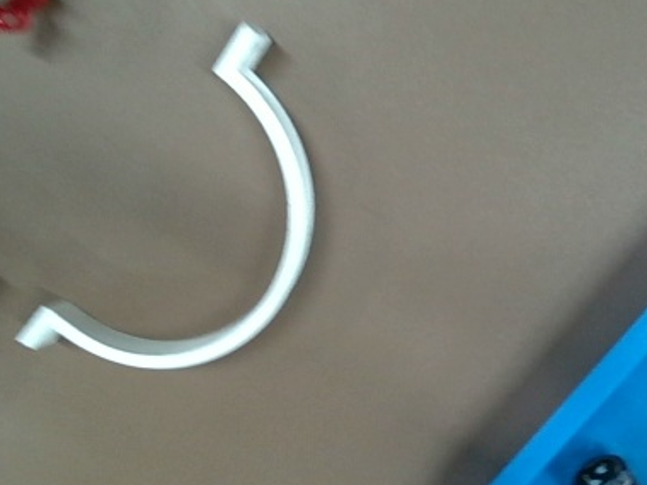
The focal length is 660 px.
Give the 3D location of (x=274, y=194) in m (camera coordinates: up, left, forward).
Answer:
(0.023, 0.024, 0.333)

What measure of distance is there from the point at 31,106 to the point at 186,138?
0.08 m

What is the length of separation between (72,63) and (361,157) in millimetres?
150

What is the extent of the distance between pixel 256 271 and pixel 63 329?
0.333 feet

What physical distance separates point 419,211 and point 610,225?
0.301 feet

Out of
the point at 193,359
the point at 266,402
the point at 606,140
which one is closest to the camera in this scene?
the point at 606,140

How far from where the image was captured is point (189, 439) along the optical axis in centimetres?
36.7

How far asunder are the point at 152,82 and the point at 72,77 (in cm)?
4.1

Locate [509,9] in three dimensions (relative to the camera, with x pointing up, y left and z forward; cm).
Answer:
(10.5, -8.4, 30.1)

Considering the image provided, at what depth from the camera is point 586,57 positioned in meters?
0.30

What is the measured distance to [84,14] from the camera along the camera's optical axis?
0.33 m

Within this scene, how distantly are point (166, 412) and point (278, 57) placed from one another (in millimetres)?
200

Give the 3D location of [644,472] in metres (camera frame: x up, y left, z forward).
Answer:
(-0.121, -0.169, 0.332)

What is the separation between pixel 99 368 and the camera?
0.37 m

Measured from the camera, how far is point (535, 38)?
302 mm

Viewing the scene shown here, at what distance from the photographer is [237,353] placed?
35.3cm

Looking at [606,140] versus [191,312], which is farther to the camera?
[191,312]

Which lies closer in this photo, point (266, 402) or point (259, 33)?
point (259, 33)

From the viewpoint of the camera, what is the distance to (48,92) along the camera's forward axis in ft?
1.11

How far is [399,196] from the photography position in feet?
1.06

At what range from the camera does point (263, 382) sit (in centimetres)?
35.4

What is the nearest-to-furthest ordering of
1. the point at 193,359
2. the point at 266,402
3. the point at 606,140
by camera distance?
the point at 606,140, the point at 193,359, the point at 266,402
